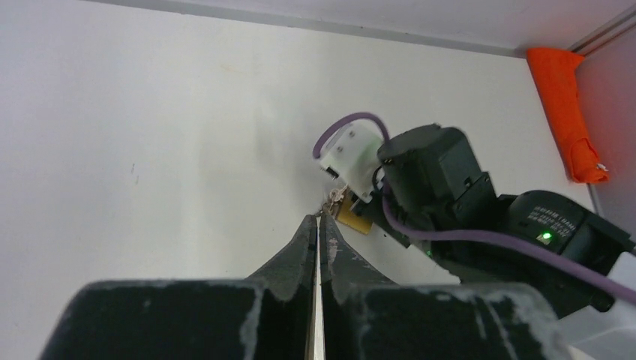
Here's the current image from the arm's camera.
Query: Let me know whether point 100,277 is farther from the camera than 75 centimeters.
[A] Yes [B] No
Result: B
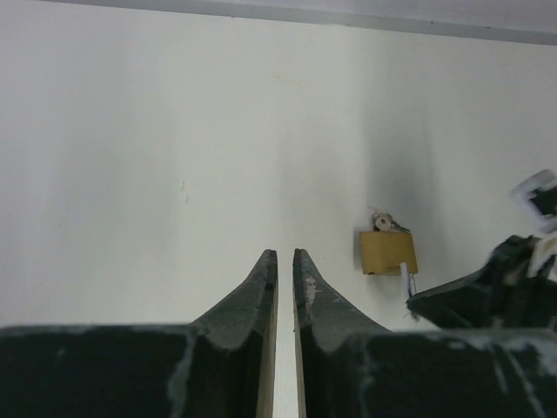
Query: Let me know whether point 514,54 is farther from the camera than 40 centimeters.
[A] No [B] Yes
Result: B
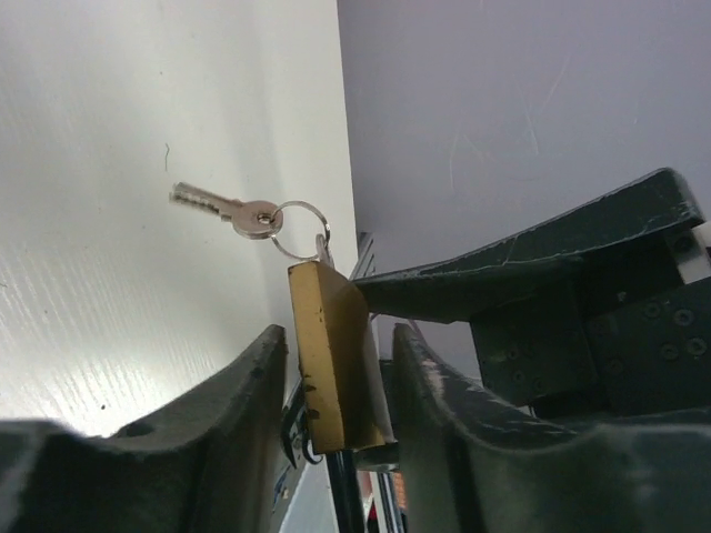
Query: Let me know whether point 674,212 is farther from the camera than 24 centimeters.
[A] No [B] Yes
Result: A
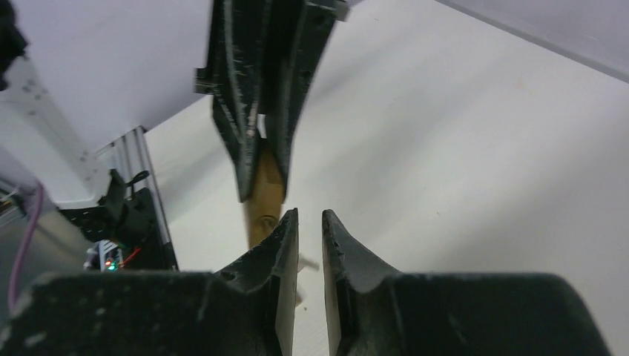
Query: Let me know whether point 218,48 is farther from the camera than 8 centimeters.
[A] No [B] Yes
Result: B
